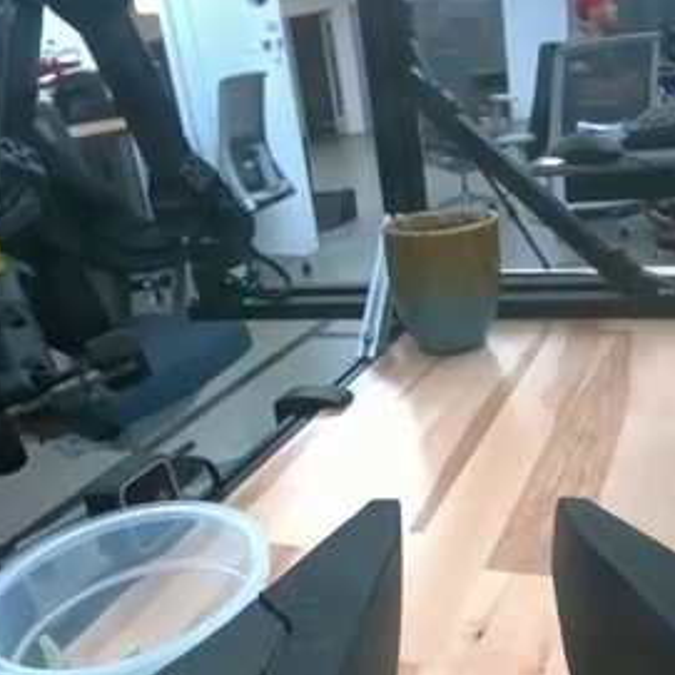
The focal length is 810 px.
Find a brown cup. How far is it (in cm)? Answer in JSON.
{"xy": [439, 240], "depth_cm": 66.6}
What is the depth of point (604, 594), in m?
0.083
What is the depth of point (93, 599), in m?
0.329
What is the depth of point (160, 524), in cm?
33.5
